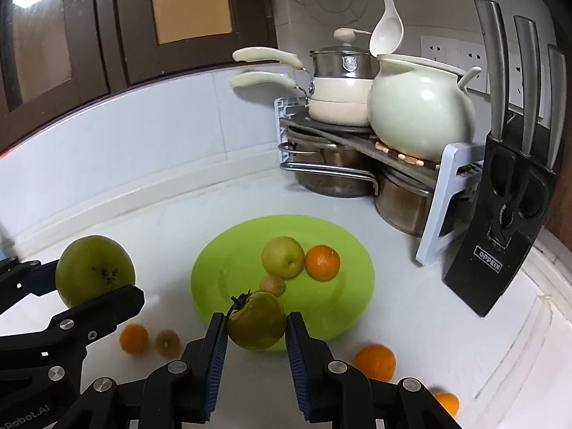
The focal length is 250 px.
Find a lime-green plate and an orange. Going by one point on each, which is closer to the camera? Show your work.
Lime-green plate: at (228, 267), depth ~ 32.6 cm
Orange: at (322, 260), depth ~ 27.5 cm
Compare the depths: 27.5 < 32.6
Closer: orange
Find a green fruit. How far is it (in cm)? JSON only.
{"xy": [93, 266], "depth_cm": 11.2}
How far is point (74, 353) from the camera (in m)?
0.075
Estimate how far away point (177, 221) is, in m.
0.447
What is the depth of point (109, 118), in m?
0.386
